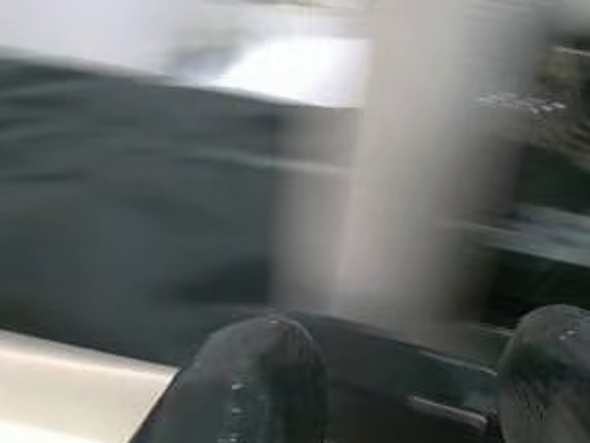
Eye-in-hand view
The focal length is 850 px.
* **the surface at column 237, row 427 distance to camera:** 6.7 cm
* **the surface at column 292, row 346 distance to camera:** 8.6 cm
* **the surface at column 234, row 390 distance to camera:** 7.2 cm
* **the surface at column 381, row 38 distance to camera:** 17.9 cm
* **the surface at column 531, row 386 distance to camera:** 8.4 cm
